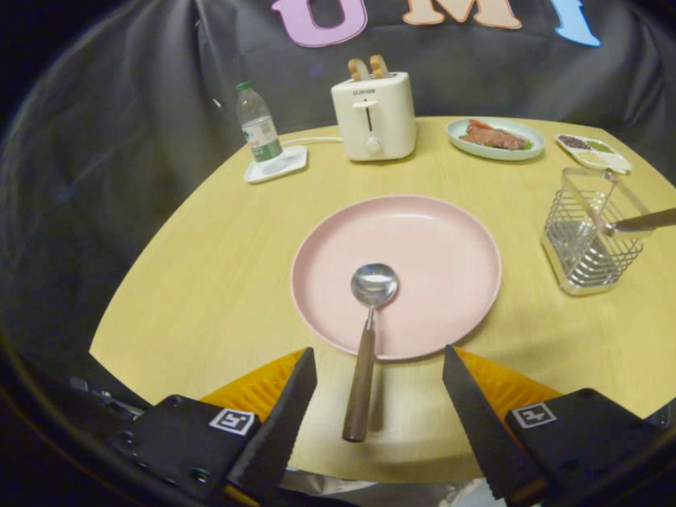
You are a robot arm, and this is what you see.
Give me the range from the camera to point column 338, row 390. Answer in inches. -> Point column 338, row 390 sits about 7.6 inches away.
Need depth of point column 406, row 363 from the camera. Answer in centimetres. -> Around 19.6 centimetres.
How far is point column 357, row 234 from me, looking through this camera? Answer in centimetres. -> Roughly 31.5 centimetres.
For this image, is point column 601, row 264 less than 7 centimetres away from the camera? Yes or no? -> No
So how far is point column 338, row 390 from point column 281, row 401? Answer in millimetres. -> The distance is about 119 millimetres.
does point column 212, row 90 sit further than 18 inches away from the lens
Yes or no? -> Yes
